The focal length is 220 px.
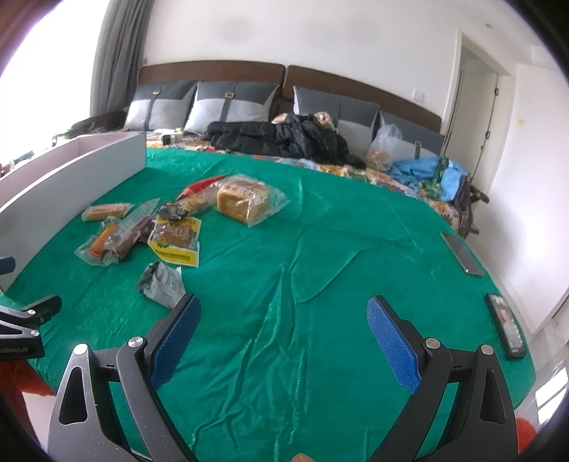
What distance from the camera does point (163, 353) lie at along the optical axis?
66mm

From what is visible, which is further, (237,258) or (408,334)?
(237,258)

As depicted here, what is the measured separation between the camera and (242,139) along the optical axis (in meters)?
1.023

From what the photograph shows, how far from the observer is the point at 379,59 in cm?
113.4

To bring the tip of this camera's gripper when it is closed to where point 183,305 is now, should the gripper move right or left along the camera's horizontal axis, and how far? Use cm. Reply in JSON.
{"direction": "left", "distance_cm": 4.9}

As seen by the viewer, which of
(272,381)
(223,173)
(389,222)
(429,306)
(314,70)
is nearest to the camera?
(272,381)

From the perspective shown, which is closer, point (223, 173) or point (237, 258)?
point (237, 258)

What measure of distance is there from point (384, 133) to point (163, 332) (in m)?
1.461

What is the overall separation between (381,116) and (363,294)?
57.62 inches

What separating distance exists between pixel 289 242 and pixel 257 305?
12.8 cm

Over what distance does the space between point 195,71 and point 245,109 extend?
2.029 feet

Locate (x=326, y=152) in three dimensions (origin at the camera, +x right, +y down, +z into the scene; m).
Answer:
(0.222, -0.411, 1.023)

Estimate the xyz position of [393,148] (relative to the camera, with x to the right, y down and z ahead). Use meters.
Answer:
(0.723, -0.563, 1.204)

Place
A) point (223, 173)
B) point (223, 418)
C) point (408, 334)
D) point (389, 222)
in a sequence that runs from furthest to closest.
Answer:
point (223, 173), point (389, 222), point (223, 418), point (408, 334)

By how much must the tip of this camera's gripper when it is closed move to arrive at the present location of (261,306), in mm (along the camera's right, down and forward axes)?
(-22, 39, 96)

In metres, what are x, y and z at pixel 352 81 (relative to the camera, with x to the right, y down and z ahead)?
(0.506, -1.094, 1.218)

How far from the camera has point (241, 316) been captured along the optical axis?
8.24 inches

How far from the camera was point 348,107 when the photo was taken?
1.217 meters

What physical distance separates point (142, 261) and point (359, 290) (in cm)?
28.3

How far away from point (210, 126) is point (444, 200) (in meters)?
1.417

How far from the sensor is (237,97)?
3.939ft

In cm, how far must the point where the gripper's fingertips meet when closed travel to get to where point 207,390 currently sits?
10.9

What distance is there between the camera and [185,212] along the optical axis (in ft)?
0.994

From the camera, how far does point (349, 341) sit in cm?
20.3

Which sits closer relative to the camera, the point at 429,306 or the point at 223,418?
the point at 223,418

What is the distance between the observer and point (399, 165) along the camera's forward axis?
1243 mm

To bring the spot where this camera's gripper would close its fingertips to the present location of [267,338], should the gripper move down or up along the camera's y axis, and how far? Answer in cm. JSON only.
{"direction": "down", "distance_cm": 6.2}
